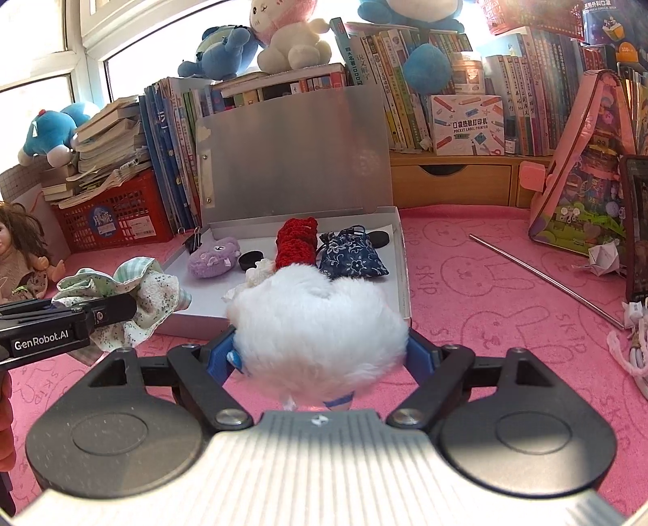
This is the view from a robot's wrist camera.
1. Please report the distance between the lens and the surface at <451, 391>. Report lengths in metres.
Approximately 0.066 m
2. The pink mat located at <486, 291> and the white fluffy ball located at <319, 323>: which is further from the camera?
The pink mat
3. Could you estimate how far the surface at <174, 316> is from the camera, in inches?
Approximately 10.4 in
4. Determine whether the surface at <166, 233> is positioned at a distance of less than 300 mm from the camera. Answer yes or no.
No
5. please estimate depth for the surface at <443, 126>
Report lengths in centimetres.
Approximately 39.5 cm
